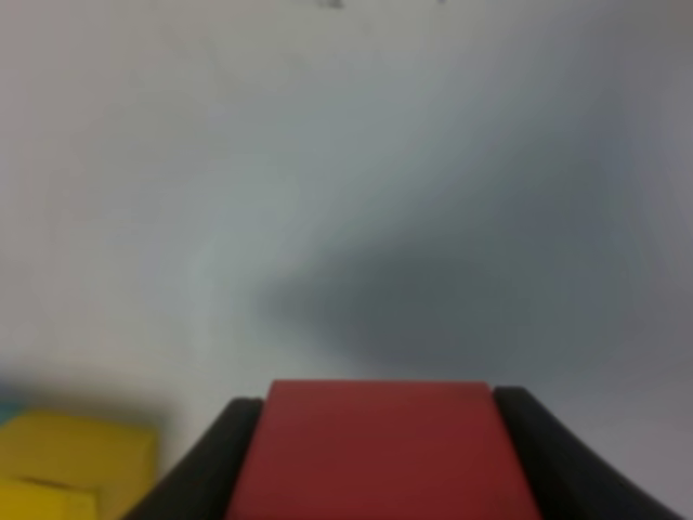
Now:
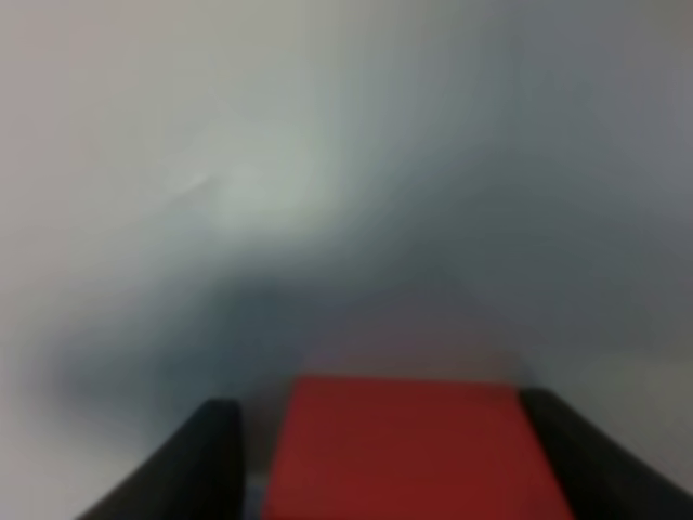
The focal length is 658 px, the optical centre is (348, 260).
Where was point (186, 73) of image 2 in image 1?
out of view
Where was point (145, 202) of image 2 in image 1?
out of view
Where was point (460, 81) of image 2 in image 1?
[96, 103]
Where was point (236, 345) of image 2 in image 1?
out of view
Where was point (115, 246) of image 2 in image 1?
out of view
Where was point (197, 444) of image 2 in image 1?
on the gripper
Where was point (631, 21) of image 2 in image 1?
[184, 75]
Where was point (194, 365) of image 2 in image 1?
out of view
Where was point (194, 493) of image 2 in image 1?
on the gripper
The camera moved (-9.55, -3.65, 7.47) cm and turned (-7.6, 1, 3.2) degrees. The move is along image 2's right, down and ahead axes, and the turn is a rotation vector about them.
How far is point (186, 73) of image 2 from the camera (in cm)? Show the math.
Same point in image 1: out of view, so can't triangulate
Depth by eye ≈ 10.8 cm
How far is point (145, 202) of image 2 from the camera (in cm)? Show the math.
Same point in image 1: out of view, so can't triangulate
Depth by eye ≈ 11.3 cm
